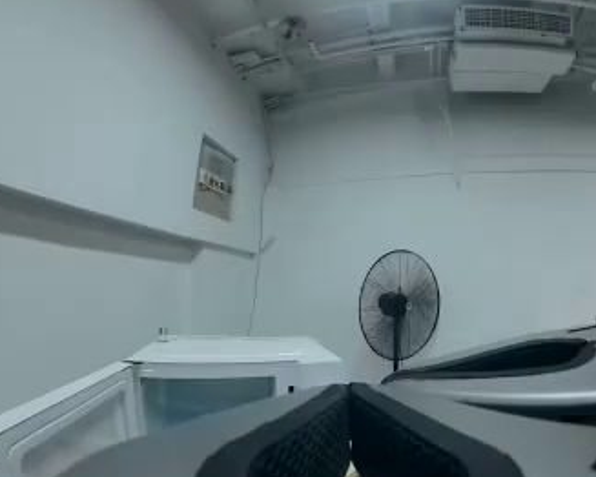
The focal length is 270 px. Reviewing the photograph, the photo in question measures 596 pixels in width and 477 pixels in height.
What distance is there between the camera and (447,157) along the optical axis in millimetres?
2064

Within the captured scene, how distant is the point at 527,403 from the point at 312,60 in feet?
8.682

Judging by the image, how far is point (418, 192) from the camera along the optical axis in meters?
2.107

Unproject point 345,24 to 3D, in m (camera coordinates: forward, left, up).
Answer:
(1.845, -0.321, 1.702)

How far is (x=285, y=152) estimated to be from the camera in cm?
265.4

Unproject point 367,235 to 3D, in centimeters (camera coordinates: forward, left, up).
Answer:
(219.1, -56.3, 2.3)

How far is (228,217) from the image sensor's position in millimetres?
2163

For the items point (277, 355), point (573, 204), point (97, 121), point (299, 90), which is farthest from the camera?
point (299, 90)

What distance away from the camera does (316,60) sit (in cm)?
216.3

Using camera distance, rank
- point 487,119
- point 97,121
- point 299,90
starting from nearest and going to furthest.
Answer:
1. point 97,121
2. point 487,119
3. point 299,90

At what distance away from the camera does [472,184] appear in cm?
194.8

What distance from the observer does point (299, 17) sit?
156.9 cm

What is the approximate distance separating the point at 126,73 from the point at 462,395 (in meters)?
1.808

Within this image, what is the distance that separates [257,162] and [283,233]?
2.363 feet

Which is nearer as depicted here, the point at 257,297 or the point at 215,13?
the point at 215,13

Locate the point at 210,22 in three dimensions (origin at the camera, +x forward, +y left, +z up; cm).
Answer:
(178.5, 71.0, 162.9)

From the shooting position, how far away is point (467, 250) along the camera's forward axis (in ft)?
6.144

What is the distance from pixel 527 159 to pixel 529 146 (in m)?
0.131

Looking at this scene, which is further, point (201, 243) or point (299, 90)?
point (299, 90)

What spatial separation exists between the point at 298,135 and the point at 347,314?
175.0cm

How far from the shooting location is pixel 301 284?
2291 millimetres

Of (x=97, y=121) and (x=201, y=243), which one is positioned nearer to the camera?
(x=97, y=121)

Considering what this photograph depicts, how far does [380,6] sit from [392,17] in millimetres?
184
